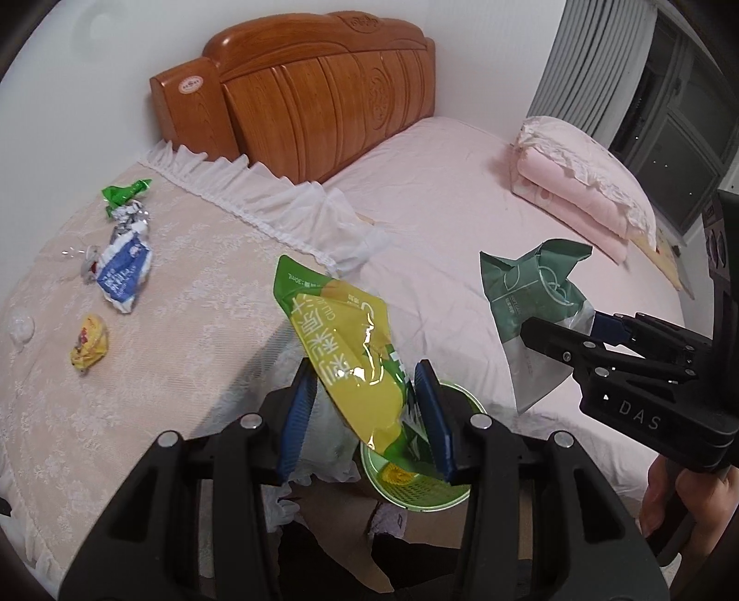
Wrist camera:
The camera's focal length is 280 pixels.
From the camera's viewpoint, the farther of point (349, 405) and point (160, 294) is point (160, 294).
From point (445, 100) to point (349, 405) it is seventy-one inches.
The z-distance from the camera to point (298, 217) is thirteen inches.
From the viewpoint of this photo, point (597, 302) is twenty-nine inches away.
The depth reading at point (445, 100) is fifty-two inches.
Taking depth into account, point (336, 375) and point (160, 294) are eleven inches apart.
